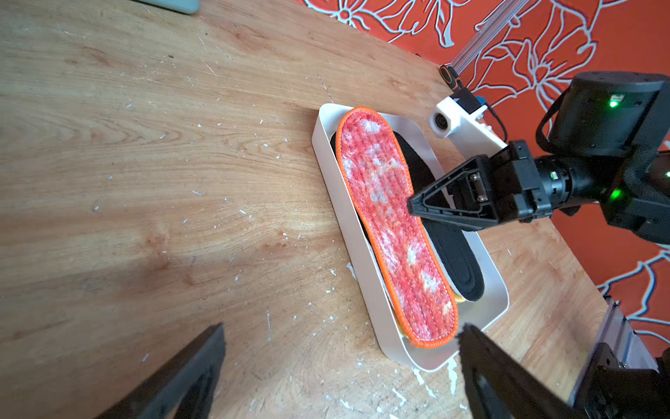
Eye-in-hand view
> Determine if the end effector, advanced 0.4 m along its pointing direction, would still be short of the black insole at (454, 252). Reply YES or NO.
NO.
> how much left or right till im lined up with the black insole at (454, 252)
[meters] Reply in plain English.
Maybe 0.146 m right.
